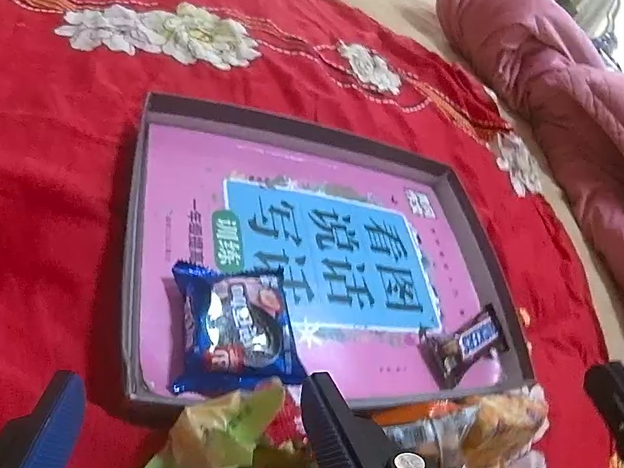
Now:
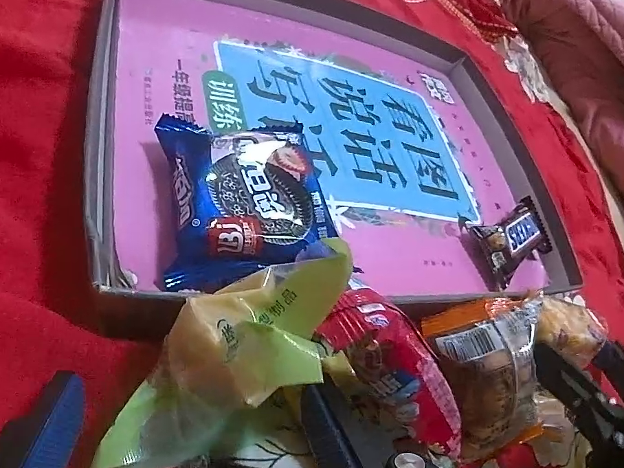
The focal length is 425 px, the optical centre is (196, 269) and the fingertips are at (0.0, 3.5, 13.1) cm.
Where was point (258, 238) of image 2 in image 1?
[240, 361]
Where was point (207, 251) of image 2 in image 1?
[203, 370]
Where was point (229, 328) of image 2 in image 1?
[207, 429]
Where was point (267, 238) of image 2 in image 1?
[246, 362]
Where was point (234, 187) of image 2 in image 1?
[225, 323]
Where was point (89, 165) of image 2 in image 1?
[125, 308]
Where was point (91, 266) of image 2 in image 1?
[124, 381]
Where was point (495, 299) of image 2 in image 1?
[438, 402]
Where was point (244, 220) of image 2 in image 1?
[231, 348]
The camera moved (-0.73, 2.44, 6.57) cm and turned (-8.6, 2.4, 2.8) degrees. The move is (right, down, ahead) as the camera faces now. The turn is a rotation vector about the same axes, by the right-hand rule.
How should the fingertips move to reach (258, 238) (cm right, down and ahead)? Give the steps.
In image 1: (240, 361)
Lens distortion: small
Without the rotation = (240, 361) rotated by (8.6, -2.4, -2.8) degrees = (224, 294)
Disparity in y = 294 − 238 = 56 px
Pixels from centre = 294 − 269 = 25 px
Depth = (focal length × move down − pixels from centre × move ahead) / disparity = (425 × 2.44 − 25 × 6.57) / 56 = (1037 − 164.25) / 56 = 872.75 / 56 = 15.6 cm
Right of the camera = (x − centre x) × depth / focal length = (258 − 196) × 15.6 / 425 = 2.3 cm
Down from the camera = (y − centre y) × depth / focal length = (238 − 269) × 15.6 / 425 = -1.1 cm
Offset = (right, down, depth) − fingertips = (2.3, -1.1, 15.6) − (0.0, 3.5, 13.1) = (2.3, -4.6, 2.5) cm
Is that point where the fingertips would close? no
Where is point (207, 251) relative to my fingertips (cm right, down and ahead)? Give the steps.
In image 1: (203, 370)
Lens distortion: small
Without the rotation = (203, 370) rotated by (8.6, -2.4, -2.8) degrees = (188, 304)
Disparity in y = 304 − 251 = 53 px
Pixels from centre = 304 − 269 = 35 px
Depth = (focal length × move down − pixels from centre × move ahead) / disparity = (425 × 2.44 − 35 × 6.57) / 53 = (1037 − 229.95) / 53 = 807.05 / 53 = 15.2 cm
Right of the camera = (x − centre x) × depth / focal length = (207 − 196) × 15.2 / 425 = 0.4 cm
Down from the camera = (y − centre y) × depth / focal length = (251 − 269) × 15.2 / 425 = -0.6 cm
Offset = (right, down, depth) − fingertips = (0.4, -0.6, 15.2) − (0.0, 3.5, 13.1) = (0.4, -4.1, 2.1) cm
Is that point where the fingertips would close? no
